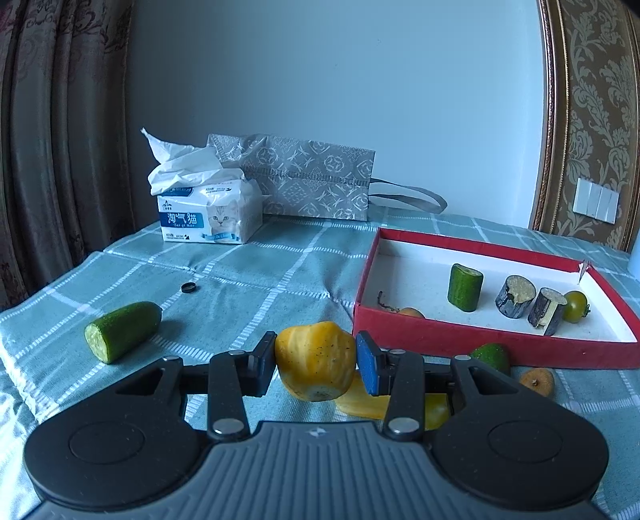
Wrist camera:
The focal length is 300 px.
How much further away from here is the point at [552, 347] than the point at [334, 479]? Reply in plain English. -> Just about 12.5 cm.
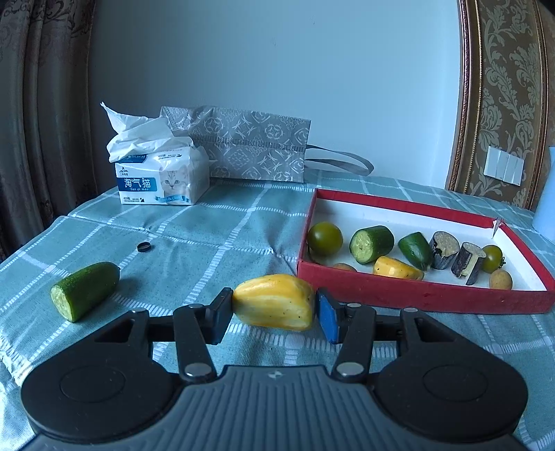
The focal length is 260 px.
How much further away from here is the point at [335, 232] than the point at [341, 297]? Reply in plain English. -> Just about 5.3 cm.
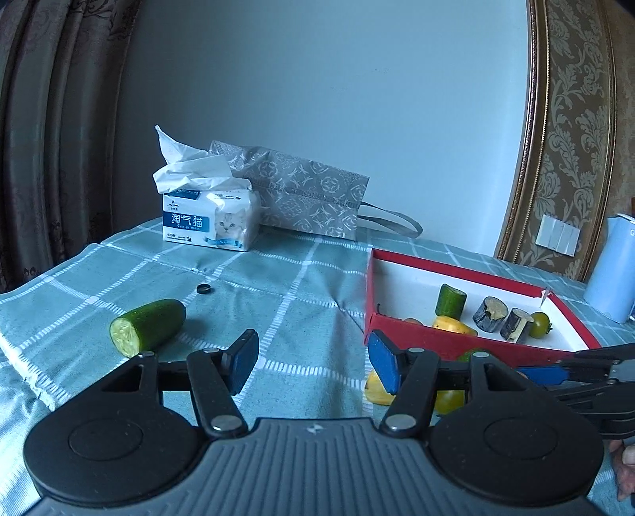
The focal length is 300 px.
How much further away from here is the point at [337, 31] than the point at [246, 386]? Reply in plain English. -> Just about 44.3 cm.
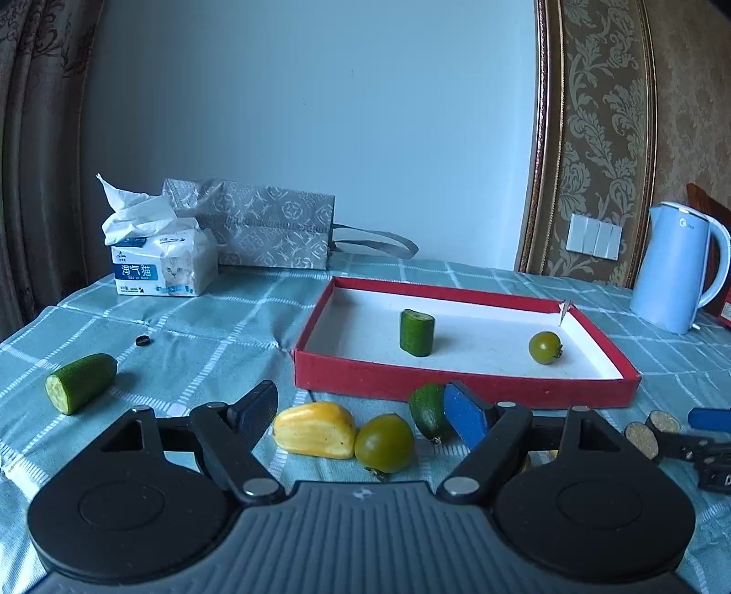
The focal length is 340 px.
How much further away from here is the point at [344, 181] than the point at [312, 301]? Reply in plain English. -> Just about 34.3 cm.
